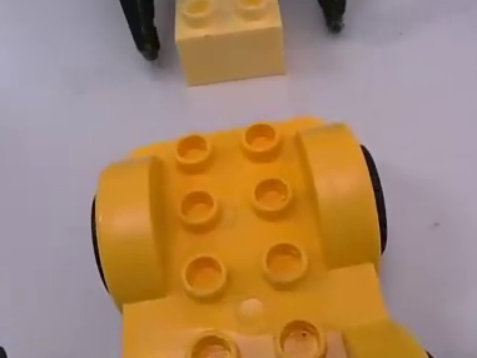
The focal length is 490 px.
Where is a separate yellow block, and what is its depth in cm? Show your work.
Pixel: (228, 26)
Edge pixels: (175, 29), (279, 15)
Size in pixels = √((279 − 175)² + (29 − 15)²) = 105 px
Actual size ≈ 3.1 cm
Distance from the camera = focal length × actual size ÷ size in pixels = 490 × 3.1 ÷ 105 = 14.5 cm
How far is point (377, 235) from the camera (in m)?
0.099
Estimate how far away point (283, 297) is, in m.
0.096
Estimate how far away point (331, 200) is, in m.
0.097
